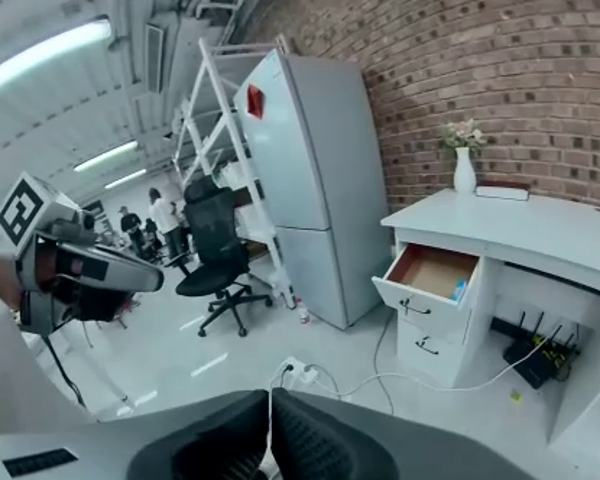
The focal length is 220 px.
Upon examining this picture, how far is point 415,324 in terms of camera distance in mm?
896

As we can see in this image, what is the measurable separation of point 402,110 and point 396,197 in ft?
1.763

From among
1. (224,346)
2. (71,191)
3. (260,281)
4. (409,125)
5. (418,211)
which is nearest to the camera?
(418,211)

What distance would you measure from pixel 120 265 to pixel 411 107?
1.487 m

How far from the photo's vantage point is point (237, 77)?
1.398m

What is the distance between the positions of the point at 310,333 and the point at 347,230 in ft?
2.455

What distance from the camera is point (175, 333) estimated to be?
1761mm

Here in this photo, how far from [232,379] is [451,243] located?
1.359m

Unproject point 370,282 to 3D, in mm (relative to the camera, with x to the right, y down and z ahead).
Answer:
(485, 278, 1456)

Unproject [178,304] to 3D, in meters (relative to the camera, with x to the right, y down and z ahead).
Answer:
(-1.470, 0.751, 2.322)

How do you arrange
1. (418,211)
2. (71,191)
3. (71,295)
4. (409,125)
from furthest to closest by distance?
(71,191) → (409,125) → (418,211) → (71,295)

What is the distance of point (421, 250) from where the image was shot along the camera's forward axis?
0.939 meters

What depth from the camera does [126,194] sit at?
456.4 centimetres

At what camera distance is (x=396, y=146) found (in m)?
1.323

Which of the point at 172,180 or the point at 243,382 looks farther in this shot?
the point at 172,180

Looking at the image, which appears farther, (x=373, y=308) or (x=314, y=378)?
(x=373, y=308)

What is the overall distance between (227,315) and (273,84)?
177.6cm

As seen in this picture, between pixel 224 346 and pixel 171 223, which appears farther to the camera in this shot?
pixel 171 223

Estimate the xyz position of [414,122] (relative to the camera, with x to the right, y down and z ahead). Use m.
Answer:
(0.655, -0.683, 1.172)

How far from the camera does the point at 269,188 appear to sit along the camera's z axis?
1.426 m

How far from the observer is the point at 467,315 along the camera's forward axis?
693mm

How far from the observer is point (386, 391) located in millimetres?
910

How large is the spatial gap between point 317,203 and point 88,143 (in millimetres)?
4710
